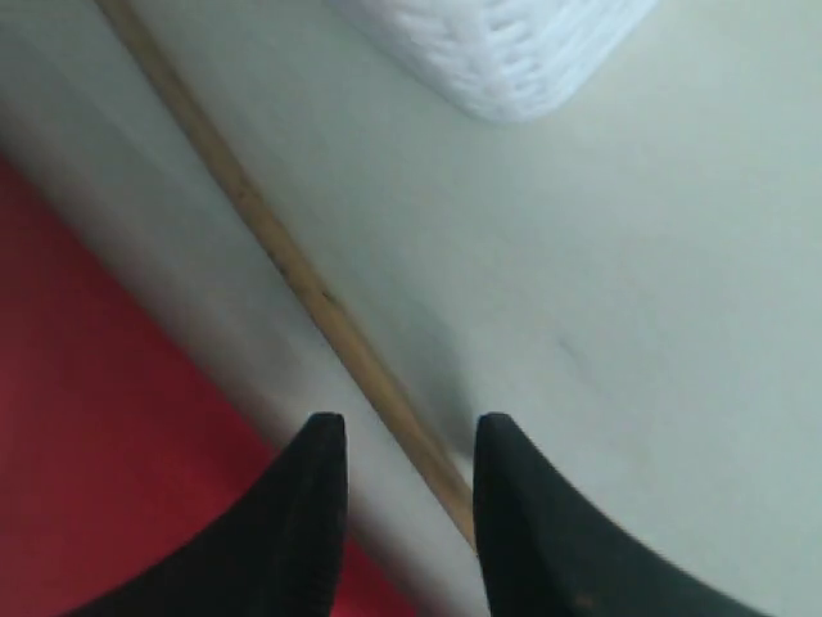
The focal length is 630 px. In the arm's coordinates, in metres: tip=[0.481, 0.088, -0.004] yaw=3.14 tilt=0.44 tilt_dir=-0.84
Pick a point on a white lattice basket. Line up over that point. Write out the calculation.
White lattice basket: at (513, 52)
Going straight down, the gripper lands at: (438, 438)
Offset right in the image: about 0.017 m
Offset up in the image: about 0.074 m
Image right, in the arm's axes = (cos(yaw), sin(yaw)) = (cos(3.14), sin(3.14)) = (-1.000, 0.002)
Image up, in the arm's axes = (-sin(yaw), cos(yaw)) = (-0.002, -1.000)
Move = offset right * image right + offset up * image up = 0.017 * (-1.000, 0.002) + 0.074 * (-0.002, -1.000) = (-0.017, -0.074) m
Target = tip + move = (0.481, 0.088) + (-0.017, -0.074) = (0.464, 0.014) m
Length of the move = sqrt((-0.017)^2 + (-0.074)^2) = 0.076 m
Lined up already (within 0.02 m)? 0.076 >= 0.02, so no
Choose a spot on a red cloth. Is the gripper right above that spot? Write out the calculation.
Red cloth: at (76, 437)
Going straight down, the gripper lands at: (438, 438)
Offset right in the image: about -0.086 m
Offset up in the image: about -0.005 m
Image right, in the arm's axes = (cos(yaw), sin(yaw)) = (cos(3.14), sin(3.14)) = (-1.000, 0.002)
Image up, in the arm's axes = (-sin(yaw), cos(yaw)) = (-0.002, -1.000)
Move = offset right * image right + offset up * image up = -0.086 * (-1.000, 0.002) + (-0.005) * (-0.002, -1.000) = (0.086, 0.005) m
Target = tip + move = (0.481, 0.088) + (0.086, 0.005) = (0.567, 0.093) m
Length of the move = sqrt(0.086^2 + 0.005^2) = 0.086 m
Lined up (within 0.02 m)? 0.086 >= 0.02, so no
